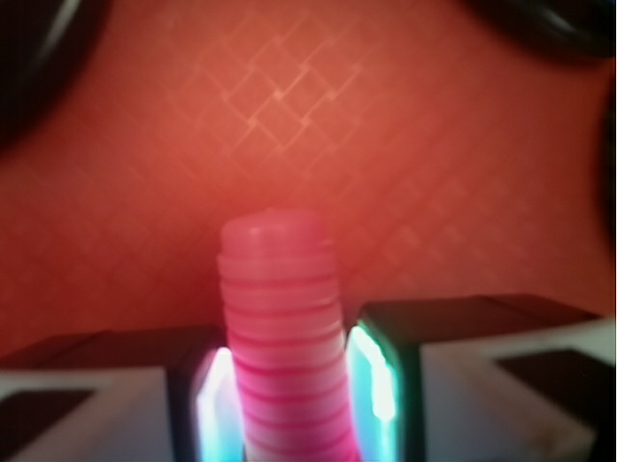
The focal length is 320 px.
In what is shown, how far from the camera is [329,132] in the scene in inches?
2.86

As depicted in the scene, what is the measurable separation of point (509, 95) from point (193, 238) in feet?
0.28

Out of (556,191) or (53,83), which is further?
(556,191)

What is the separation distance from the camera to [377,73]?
0.07 m

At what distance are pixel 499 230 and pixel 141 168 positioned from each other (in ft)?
0.29

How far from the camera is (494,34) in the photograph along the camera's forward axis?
0.239ft

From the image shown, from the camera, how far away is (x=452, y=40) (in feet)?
0.24

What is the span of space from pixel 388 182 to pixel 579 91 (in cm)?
6.3

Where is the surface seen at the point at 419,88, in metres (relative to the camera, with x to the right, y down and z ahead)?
(0.030, -0.035, 0.074)

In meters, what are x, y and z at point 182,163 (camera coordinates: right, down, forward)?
(-0.024, -0.016, 0.070)

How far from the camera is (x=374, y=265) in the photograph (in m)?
0.08

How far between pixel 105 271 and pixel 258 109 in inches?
1.97

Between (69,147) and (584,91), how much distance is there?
13.3 centimetres

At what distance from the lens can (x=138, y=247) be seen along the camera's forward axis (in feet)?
0.23

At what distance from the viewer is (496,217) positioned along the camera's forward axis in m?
0.08

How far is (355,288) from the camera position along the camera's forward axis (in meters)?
0.08

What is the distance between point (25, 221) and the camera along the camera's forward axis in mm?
67

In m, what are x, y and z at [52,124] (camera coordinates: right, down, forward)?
(-0.052, -0.024, 0.065)
